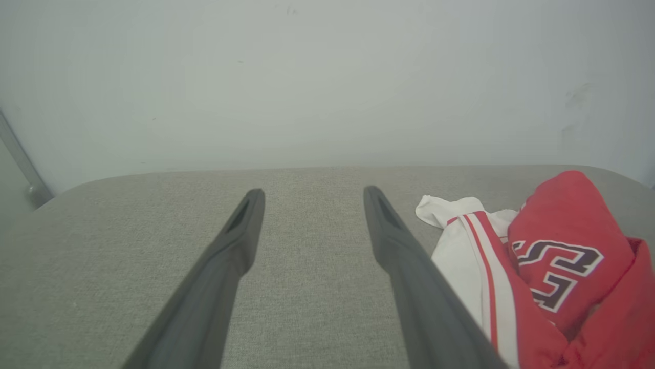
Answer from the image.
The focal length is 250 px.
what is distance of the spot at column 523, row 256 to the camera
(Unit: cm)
Around 19.3 cm.
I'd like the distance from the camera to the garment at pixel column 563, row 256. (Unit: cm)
Around 17.7 cm.
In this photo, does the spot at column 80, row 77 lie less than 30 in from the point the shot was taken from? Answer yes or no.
Yes.
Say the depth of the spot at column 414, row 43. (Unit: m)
Around 0.529 m.
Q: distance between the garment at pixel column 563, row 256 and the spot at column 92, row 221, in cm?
Around 50.4 cm.
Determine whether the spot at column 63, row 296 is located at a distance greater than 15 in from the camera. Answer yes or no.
No.
